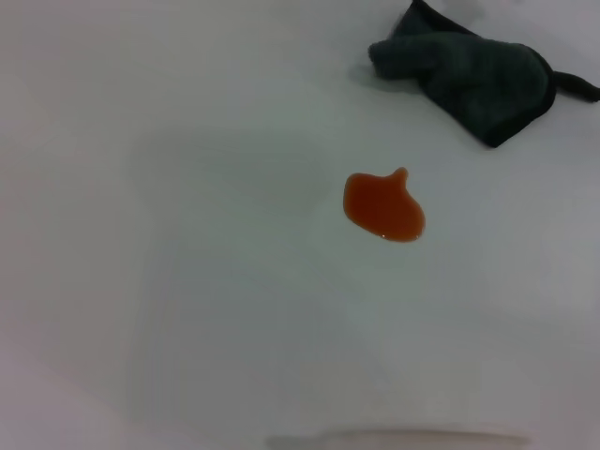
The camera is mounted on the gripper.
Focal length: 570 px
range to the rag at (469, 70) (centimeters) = 34.6
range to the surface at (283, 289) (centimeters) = 26.0
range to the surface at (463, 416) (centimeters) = 25.4
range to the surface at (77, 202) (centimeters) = 25.3
